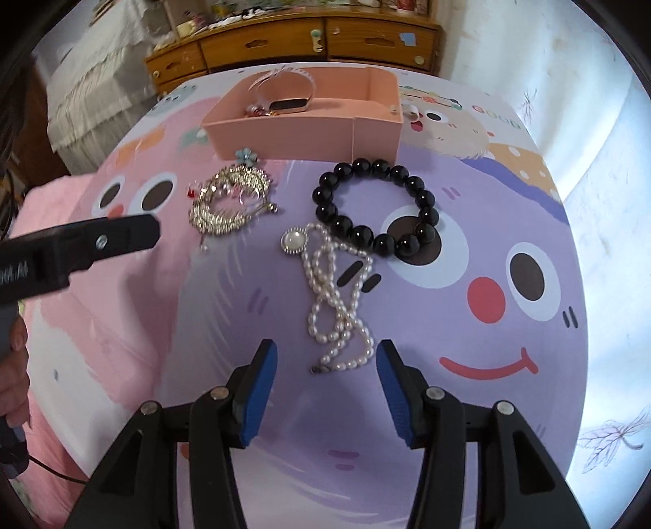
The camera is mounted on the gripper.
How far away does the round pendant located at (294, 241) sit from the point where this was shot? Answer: 0.166 metres.
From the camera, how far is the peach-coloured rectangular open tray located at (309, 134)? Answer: 0.175 metres.
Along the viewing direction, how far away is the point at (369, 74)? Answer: 0.208 metres.
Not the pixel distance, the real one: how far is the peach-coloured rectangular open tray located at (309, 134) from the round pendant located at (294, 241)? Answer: 0.090 metres.
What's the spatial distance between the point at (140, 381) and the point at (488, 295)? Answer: 0.260 metres.
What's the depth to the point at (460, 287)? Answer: 0.152 metres.
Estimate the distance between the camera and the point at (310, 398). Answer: 0.132 metres.
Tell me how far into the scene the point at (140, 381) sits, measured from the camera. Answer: 0.136 metres.
